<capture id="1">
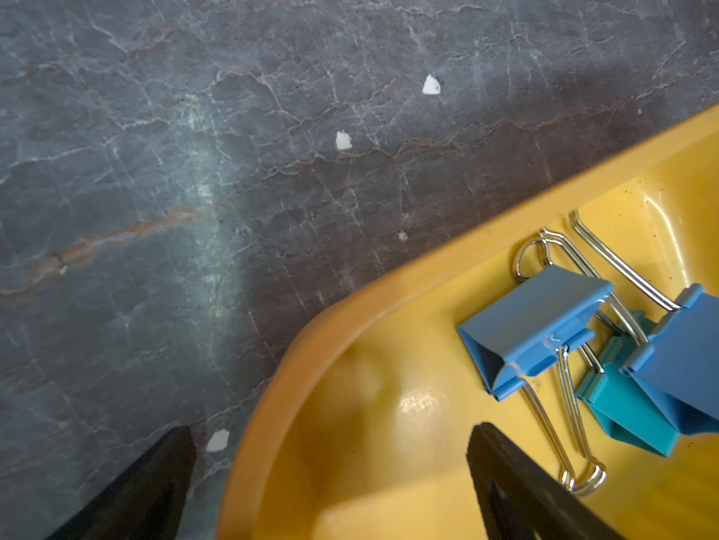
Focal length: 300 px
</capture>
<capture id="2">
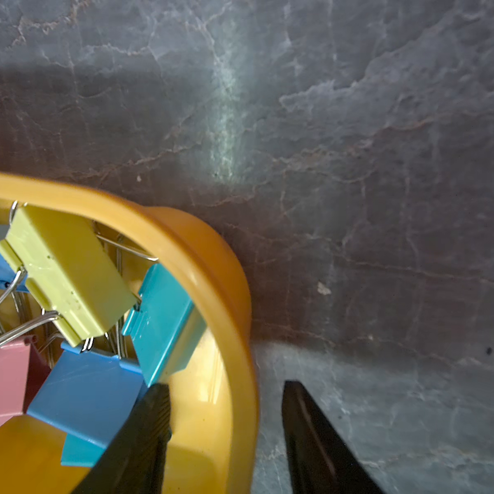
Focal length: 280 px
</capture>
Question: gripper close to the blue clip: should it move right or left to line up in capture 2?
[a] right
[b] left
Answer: b

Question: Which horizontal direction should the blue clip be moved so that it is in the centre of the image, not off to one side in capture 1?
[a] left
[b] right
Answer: a

